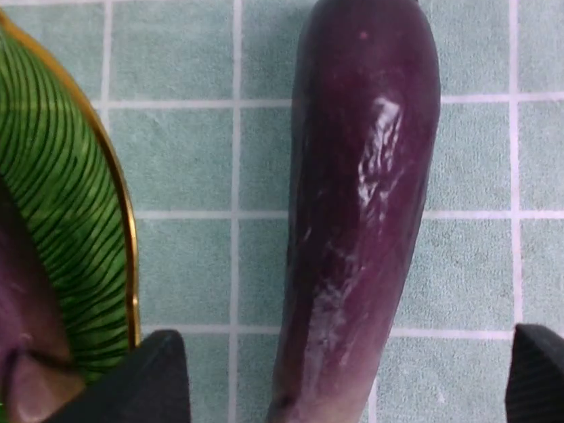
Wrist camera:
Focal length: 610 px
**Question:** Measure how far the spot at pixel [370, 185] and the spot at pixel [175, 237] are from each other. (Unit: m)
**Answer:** 0.082 m.

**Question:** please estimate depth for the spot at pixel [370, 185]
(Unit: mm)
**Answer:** 160 mm.

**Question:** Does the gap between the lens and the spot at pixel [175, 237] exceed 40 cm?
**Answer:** No.

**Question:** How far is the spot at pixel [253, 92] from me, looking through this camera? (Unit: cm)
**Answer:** 21.4 cm.

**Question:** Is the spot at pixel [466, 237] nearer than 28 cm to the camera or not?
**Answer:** Yes.

